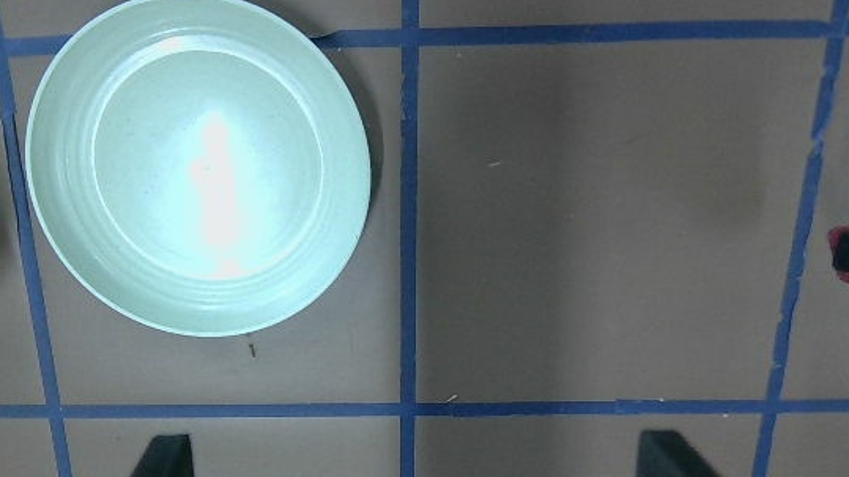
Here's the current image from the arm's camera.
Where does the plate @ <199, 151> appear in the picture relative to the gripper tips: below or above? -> Above.
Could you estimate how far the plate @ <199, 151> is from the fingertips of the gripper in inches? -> 12.3 inches.
